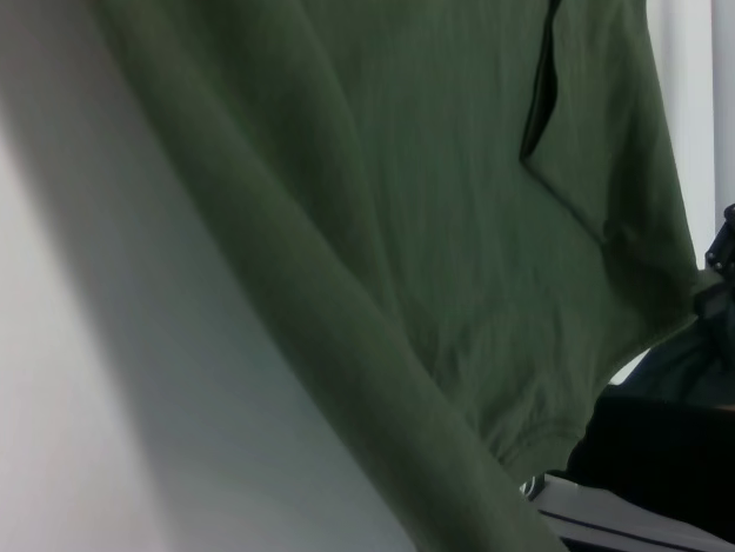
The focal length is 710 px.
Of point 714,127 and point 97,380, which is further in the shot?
point 714,127

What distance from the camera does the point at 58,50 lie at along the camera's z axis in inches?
6.37

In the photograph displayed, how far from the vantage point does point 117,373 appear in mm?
175

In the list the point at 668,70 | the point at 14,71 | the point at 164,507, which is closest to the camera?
the point at 14,71

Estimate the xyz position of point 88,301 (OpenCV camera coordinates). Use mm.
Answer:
(-66, 6, 169)

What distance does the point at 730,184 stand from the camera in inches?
31.86

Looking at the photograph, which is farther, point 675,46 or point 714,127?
point 714,127

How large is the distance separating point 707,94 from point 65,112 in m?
0.76

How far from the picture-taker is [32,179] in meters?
0.16

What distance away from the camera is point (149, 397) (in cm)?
18.3

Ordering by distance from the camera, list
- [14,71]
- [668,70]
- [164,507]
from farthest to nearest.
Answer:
[668,70] > [164,507] > [14,71]

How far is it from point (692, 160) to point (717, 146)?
122mm

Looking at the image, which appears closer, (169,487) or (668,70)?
(169,487)

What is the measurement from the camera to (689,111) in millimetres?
697

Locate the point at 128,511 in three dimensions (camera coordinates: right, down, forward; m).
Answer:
(-0.059, 0.058, 0.178)

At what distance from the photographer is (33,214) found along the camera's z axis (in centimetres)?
15.8

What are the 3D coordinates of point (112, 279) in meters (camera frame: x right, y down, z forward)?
(-0.062, 0.001, 0.174)

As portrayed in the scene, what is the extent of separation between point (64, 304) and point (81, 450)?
0.03 meters

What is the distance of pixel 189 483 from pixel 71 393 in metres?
0.04

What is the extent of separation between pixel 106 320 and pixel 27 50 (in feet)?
0.21

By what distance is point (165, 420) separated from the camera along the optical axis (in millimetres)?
187

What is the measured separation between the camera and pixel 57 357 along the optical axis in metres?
0.16

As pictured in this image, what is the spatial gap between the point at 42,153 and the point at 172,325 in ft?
0.18
